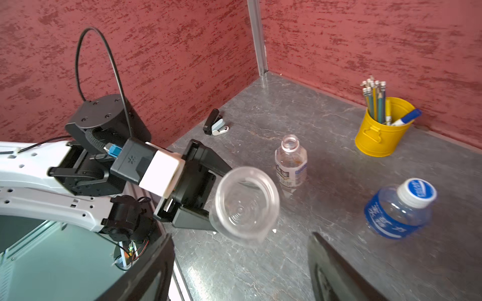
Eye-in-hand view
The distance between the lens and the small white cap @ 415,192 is 21.4 centimetres.
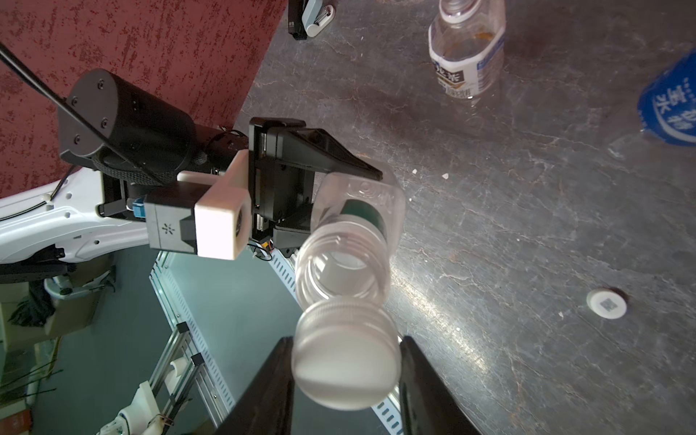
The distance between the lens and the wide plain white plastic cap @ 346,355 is 8.1 centimetres.
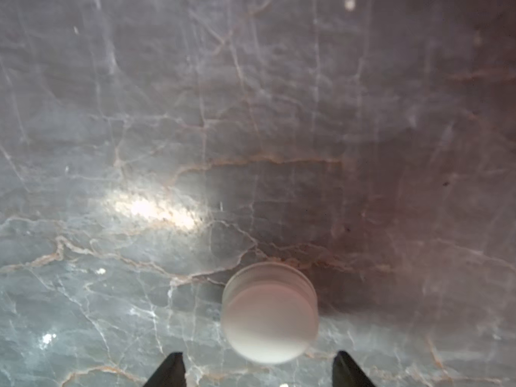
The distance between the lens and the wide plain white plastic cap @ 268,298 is 9.8 centimetres.
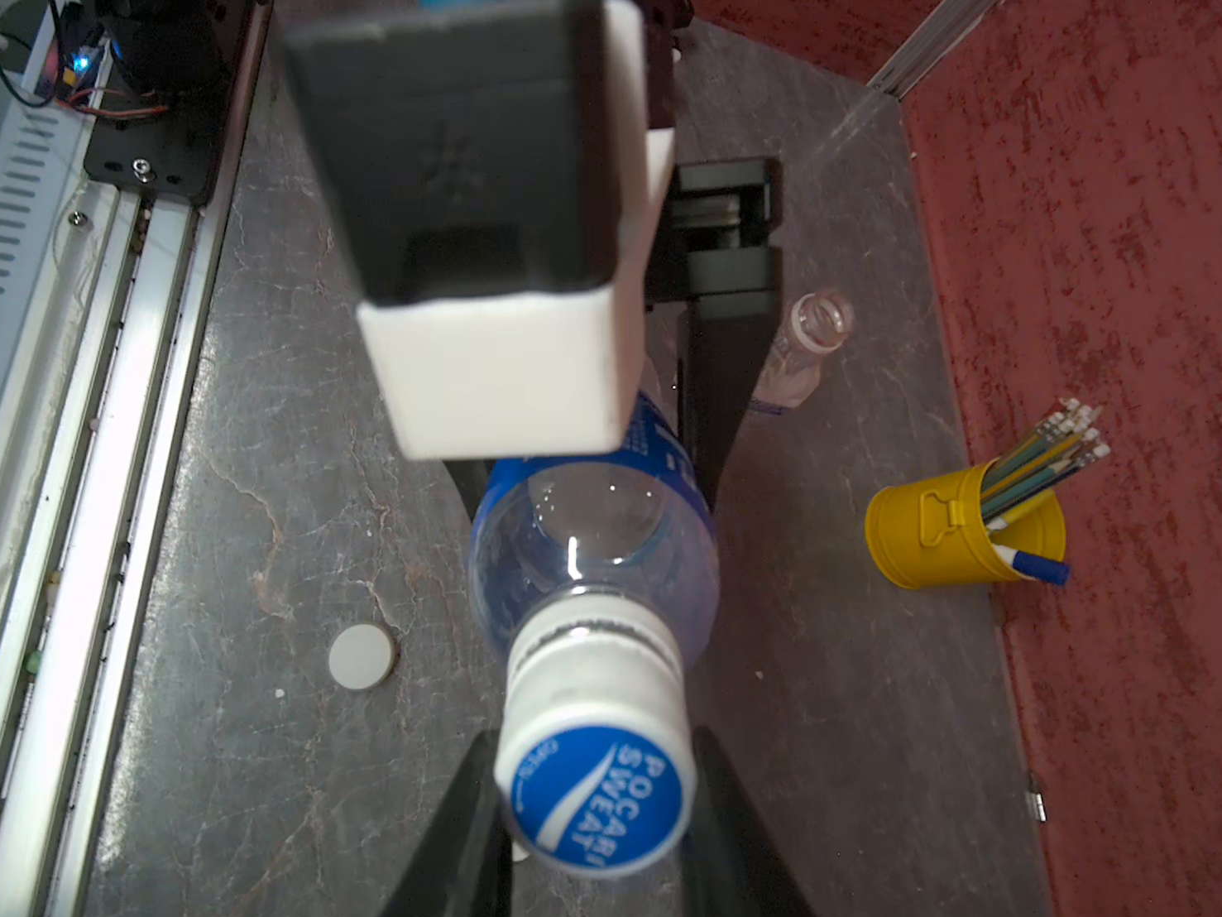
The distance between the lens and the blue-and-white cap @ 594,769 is 7.3 centimetres.
